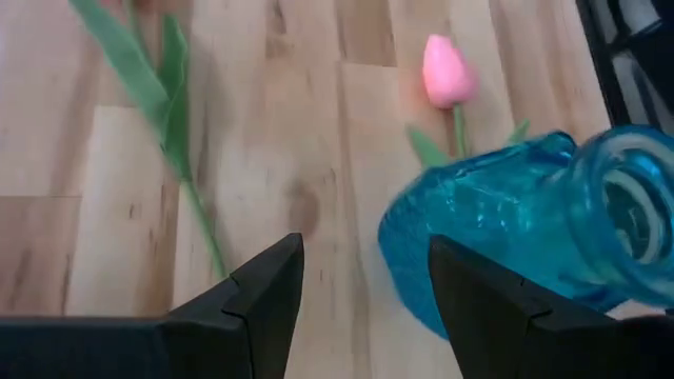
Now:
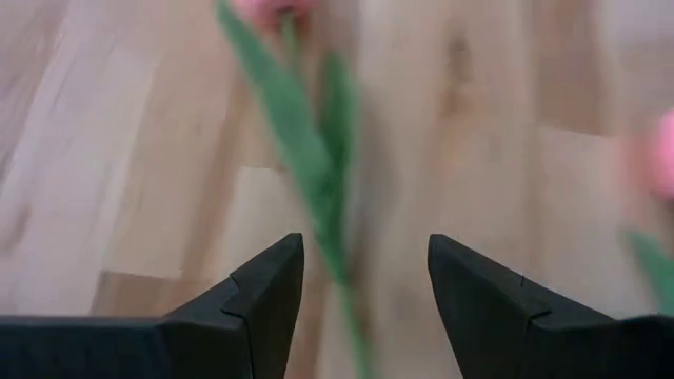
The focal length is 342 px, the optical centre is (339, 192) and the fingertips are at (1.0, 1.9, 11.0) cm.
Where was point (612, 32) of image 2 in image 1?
out of view
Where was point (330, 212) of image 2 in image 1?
[169, 125]
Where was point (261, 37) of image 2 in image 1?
[104, 4]
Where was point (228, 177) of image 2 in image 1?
[85, 115]
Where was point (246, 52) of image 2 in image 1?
[86, 13]
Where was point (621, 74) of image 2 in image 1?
[403, 22]
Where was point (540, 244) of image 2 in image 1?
[348, 147]
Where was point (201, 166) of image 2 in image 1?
[61, 108]
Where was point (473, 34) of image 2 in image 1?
out of view
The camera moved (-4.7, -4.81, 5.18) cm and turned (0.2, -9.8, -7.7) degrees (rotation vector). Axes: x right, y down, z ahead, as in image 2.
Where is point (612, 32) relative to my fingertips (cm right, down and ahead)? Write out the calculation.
Same point in image 1: out of view, so can't triangulate
Estimated depth: about 18.5 cm
Right of the camera: about 15.0 cm
Down from the camera: about -8.8 cm
Offset = (right, down, depth) - fingertips = (15.0, -8.8, 18.5) - (1.0, 1.9, 11.0) = (14.0, -10.7, 7.5) cm
Is that point where the fingertips would close? no
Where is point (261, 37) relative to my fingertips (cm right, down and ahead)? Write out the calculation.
Same point in image 1: (104, 4)
Lens distortion: small
With the camera's turn undone = (104, 4) rotated by (-0.2, 9.8, 7.7) degrees = (206, -2)
Shift in x = 206 - 261 = -55 px
Pixels from centre = 206 - 339 = -133 px
Depth = (focal length * move right - pixels from centre * move ahead) / shift = (342 * (-4.7) - (-133) * 5.18) / (-55) = (-1607.4 - (-688.94)) / (-55) = -918.46 / (-55) = 16.7 cm
Right of the camera = (x - centre x) * depth / focal length = (261 - 339) * 16.7 / 342 = -3.8 cm
Down from the camera = (y - centre y) * depth / focal length = (37 - 192) * 16.7 / 342 = -7.6 cm
Offset = (right, down, depth) - fingertips = (-3.8, -7.6, 16.7) - (1.0, 1.9, 11.0) = (-4.8, -9.5, 5.7) cm
Is that point where the fingertips would close? no
